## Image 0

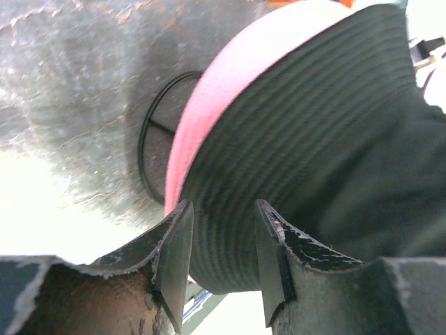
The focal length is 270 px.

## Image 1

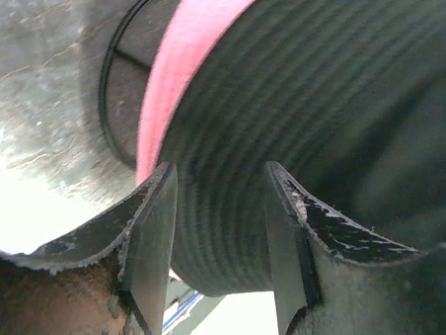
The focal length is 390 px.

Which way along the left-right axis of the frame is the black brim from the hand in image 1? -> Right.
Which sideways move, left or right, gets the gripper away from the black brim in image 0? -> Left.
